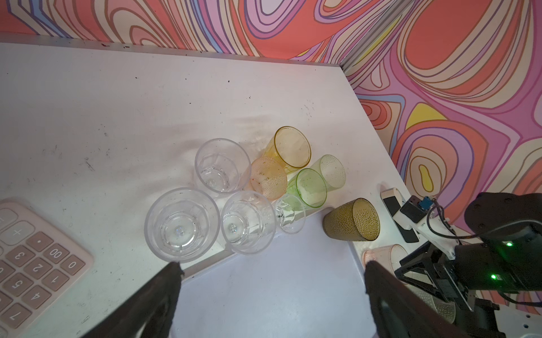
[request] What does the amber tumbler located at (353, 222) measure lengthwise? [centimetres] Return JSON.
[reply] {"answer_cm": 11.0}
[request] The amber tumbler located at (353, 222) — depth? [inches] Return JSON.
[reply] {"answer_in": 13.9}
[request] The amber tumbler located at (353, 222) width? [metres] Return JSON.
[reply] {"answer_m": 0.071}
